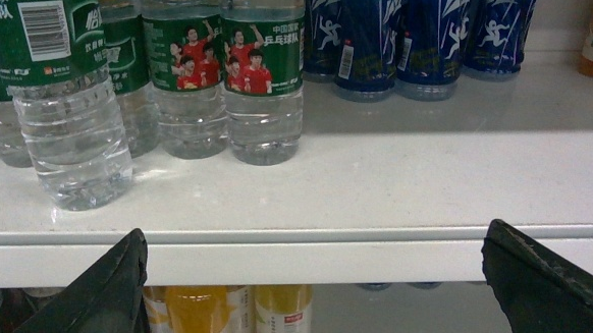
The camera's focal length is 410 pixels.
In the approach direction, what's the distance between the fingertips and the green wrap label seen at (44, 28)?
0.14 meters
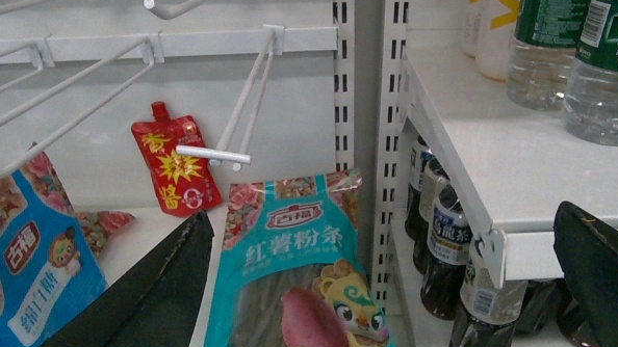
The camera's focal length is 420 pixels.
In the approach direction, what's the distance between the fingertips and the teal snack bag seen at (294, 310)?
0.20 meters
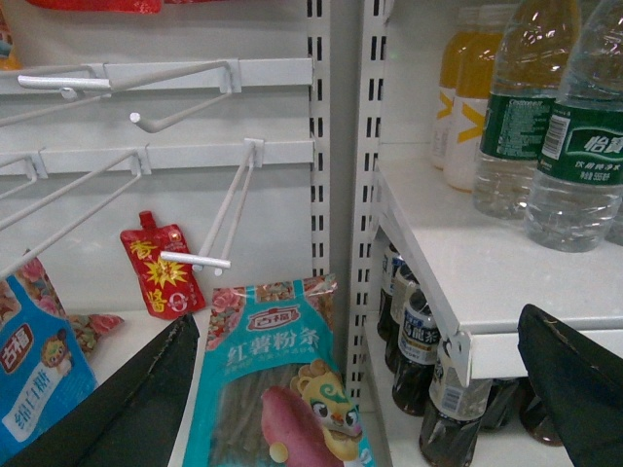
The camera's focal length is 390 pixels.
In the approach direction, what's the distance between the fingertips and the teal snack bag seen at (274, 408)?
0.20 meters
